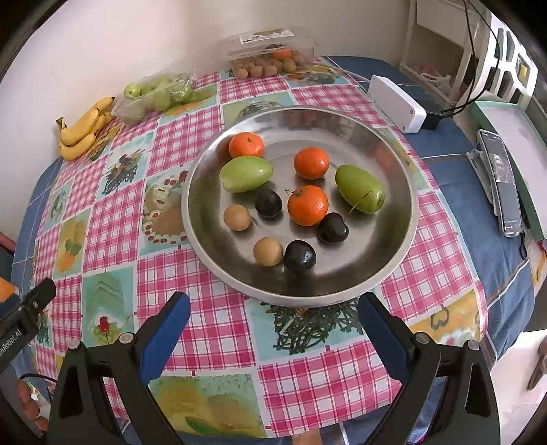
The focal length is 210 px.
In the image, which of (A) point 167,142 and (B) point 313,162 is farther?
(A) point 167,142

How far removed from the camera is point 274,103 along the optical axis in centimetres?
28.4

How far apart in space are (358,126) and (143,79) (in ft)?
1.551

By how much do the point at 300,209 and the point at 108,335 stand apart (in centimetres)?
25.6

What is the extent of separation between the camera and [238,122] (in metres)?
0.226

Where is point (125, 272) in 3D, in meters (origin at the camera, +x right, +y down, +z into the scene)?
(-0.172, 0.044, 0.200)

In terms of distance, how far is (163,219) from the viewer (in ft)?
0.729

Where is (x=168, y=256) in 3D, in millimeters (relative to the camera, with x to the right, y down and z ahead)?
(-110, 23, 203)

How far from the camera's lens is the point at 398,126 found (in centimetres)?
24.3

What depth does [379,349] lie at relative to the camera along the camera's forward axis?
0.077 meters

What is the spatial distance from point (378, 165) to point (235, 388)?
0.868 feet

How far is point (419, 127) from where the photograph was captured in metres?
0.225

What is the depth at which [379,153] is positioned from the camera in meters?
0.201

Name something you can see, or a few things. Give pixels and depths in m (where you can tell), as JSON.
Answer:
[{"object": "phone", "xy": [503, 185]}, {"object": "metal plate", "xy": [403, 240], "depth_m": 0.149}, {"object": "checked tablecloth", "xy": [212, 329], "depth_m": 0.169}]

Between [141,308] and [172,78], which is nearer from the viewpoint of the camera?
[141,308]

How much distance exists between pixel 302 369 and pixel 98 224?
0.328 metres

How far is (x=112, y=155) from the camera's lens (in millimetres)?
296

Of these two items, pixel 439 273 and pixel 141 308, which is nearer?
pixel 439 273
